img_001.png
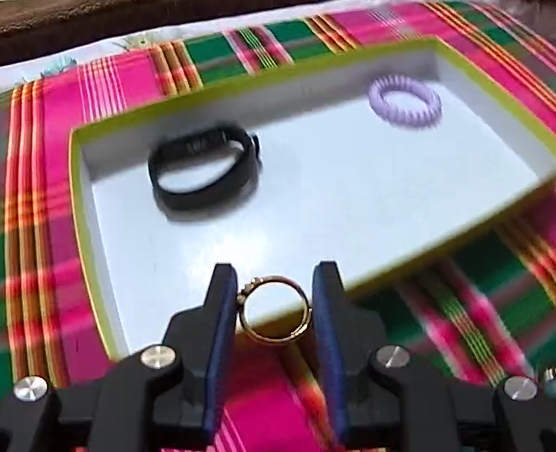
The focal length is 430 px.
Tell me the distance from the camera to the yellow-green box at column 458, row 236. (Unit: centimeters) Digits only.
19.7

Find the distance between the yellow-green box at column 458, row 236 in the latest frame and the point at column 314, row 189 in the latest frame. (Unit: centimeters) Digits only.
8.8

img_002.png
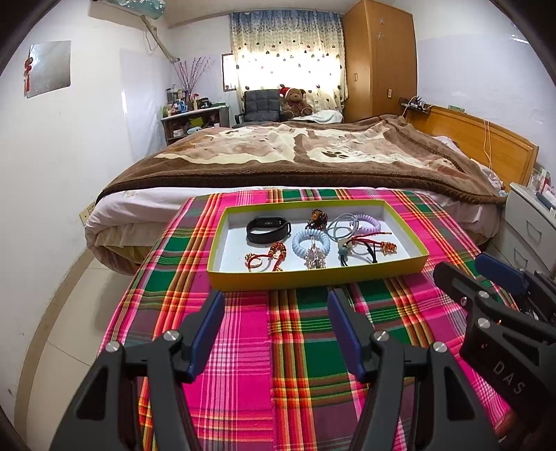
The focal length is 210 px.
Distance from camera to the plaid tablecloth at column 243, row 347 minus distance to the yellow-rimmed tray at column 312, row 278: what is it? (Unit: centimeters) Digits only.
-4.6

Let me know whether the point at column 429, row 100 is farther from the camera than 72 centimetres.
yes

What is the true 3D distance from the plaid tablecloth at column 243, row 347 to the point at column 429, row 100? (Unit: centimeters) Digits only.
232.6

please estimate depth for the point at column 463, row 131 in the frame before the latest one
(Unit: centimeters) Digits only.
27.8

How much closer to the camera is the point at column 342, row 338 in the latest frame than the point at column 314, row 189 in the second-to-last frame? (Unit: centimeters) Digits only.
16.4

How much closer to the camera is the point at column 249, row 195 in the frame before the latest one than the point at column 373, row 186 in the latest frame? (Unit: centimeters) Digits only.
32.1

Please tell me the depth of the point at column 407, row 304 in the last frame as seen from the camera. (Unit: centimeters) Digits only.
20.9

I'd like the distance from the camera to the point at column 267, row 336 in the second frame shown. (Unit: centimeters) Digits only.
19.5

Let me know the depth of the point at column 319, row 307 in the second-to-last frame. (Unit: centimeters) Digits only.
10.9

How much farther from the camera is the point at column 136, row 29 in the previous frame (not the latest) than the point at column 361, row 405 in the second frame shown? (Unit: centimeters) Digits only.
30.7

